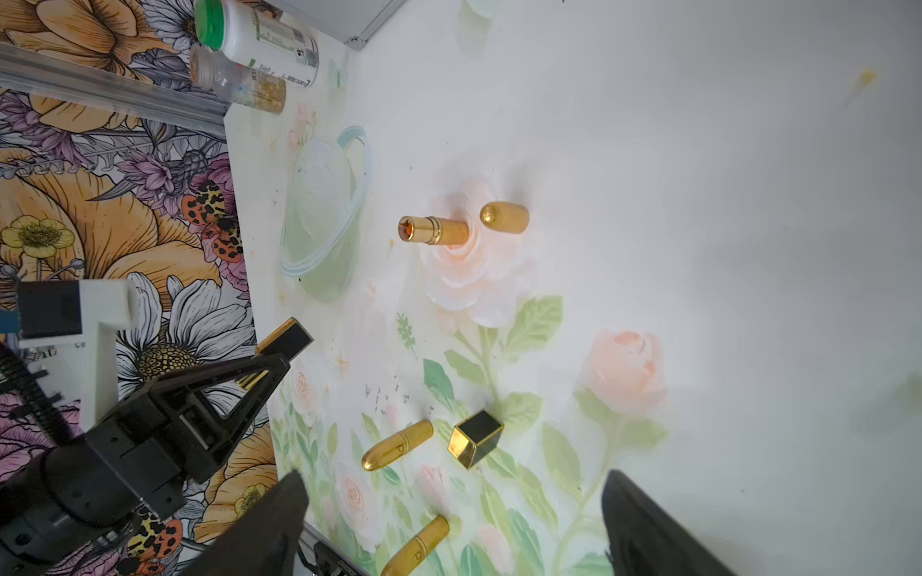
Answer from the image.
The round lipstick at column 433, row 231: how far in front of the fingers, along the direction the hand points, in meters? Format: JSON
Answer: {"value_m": 0.166}
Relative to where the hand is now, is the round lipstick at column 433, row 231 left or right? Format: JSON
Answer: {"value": "left"}
